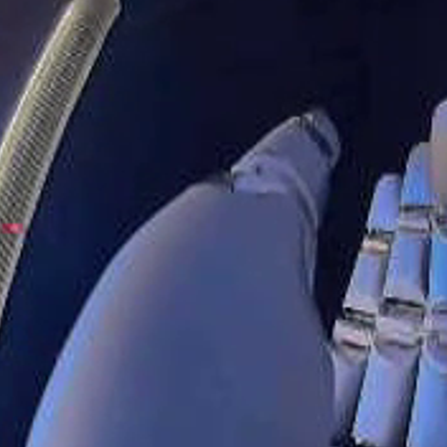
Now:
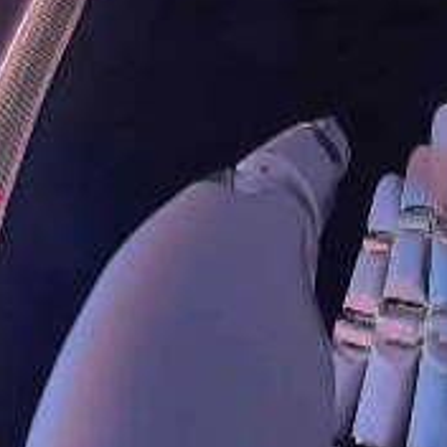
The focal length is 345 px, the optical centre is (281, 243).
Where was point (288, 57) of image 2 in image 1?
[306, 102]
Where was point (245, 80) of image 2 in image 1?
[263, 124]
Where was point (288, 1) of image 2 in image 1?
[305, 45]
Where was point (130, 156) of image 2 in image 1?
[149, 195]
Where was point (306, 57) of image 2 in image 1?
[323, 102]
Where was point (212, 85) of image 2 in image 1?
[230, 128]
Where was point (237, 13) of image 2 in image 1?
[255, 56]
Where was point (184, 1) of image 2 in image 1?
[202, 41]
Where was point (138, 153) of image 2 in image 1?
[157, 193]
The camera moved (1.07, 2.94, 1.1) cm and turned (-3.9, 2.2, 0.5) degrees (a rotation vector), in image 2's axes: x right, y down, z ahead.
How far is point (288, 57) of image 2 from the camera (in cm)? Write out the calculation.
Match in image 1: (306, 102)
Lens distortion: too large to triangulate
Depth by eye ≈ 81.8 cm
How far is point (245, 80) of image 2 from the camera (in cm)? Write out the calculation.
Match in image 1: (263, 124)
Lens distortion: too large to triangulate
Depth by eye ≈ 85.0 cm
